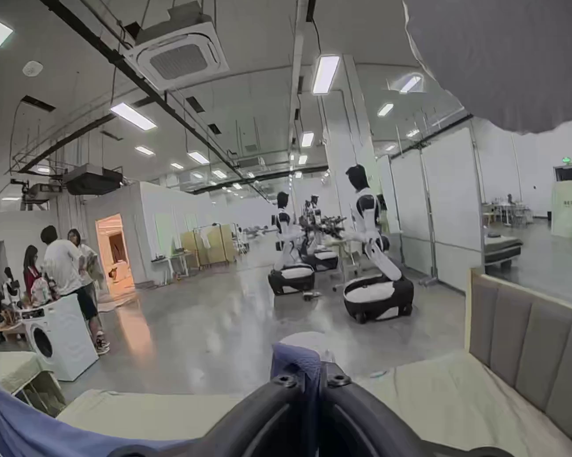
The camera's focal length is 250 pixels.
What's the straight distance from the surface at (117,110) over to the surface at (151,150)? 4.95m.
Camera-to-surface at (343,229) range? 2.19m.
Tell me how far it is between the surface at (402,247) and the surface at (150,270). 6.39m.
Please tell me the depth of the surface at (117,110) as seen from the camera. 3.18m.
From where this photo was taken, how far away is the surface at (151,150)? 7.67m.
